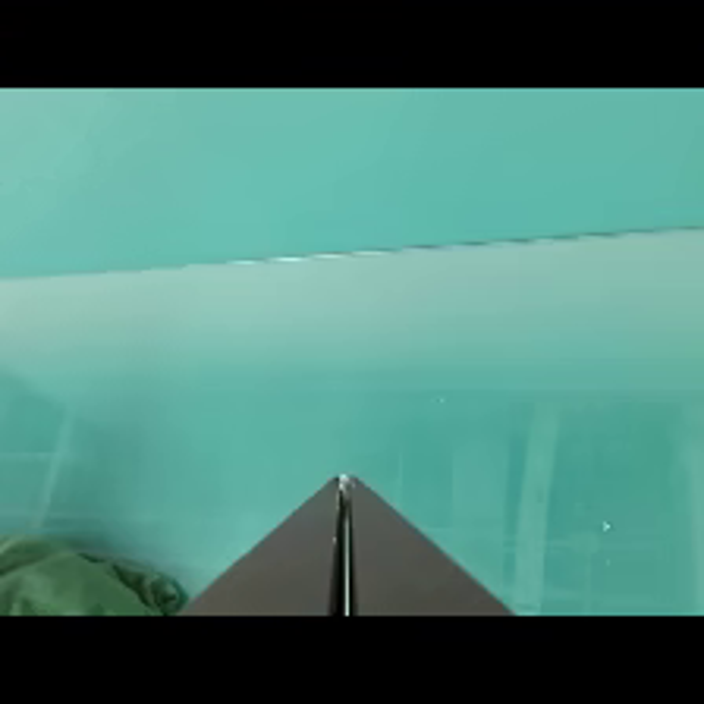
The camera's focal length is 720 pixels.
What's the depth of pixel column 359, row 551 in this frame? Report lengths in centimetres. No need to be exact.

It's about 13cm away.

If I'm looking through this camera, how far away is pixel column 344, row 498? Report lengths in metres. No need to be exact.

Approximately 0.15m.

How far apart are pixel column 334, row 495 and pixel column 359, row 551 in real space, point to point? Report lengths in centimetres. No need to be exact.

Straight line: 3cm.

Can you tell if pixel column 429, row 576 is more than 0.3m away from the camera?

no

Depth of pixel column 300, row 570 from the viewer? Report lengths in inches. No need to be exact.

Roughly 5in.

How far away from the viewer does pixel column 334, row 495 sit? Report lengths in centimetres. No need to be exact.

I'd estimate 16cm.

